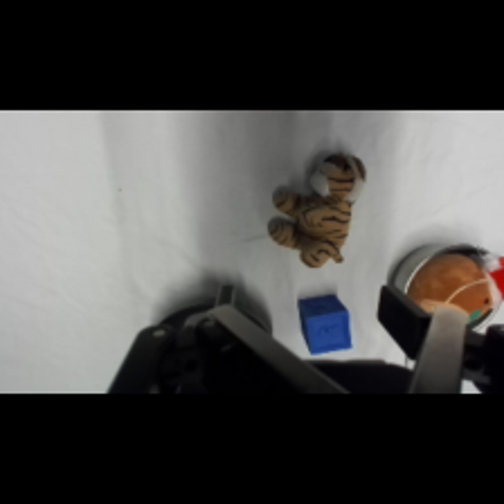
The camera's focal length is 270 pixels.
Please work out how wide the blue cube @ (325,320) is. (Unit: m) 0.057 metres
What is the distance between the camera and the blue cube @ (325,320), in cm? 34.7 centimetres
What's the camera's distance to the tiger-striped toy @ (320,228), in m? 0.301 metres
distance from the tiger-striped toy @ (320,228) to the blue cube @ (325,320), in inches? 4.9 inches
